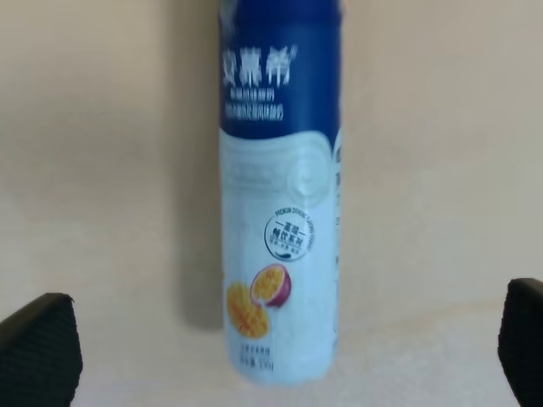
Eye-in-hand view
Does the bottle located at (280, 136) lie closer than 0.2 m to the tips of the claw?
Yes.
